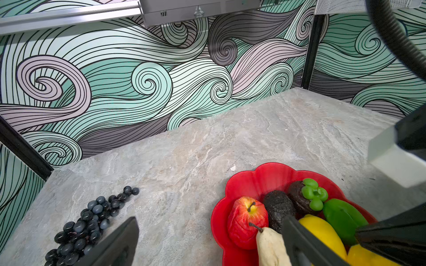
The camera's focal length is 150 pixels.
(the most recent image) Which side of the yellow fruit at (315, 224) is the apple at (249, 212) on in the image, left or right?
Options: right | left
left

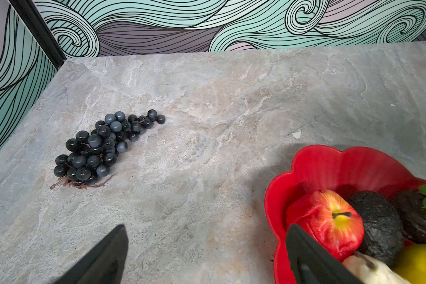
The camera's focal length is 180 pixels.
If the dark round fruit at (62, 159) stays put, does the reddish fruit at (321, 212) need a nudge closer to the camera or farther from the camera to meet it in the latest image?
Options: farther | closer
farther

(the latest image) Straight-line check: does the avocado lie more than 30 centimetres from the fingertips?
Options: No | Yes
No

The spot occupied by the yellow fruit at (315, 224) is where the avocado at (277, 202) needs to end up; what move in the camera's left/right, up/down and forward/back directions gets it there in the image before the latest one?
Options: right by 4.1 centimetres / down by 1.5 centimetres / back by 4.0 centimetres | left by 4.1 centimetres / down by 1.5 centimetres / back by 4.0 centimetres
right by 4.1 centimetres / down by 1.5 centimetres / back by 4.0 centimetres

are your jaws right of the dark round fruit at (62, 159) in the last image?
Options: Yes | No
Yes

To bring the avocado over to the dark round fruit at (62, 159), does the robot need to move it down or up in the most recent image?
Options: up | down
up

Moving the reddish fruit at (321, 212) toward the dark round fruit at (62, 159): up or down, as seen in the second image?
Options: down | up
up

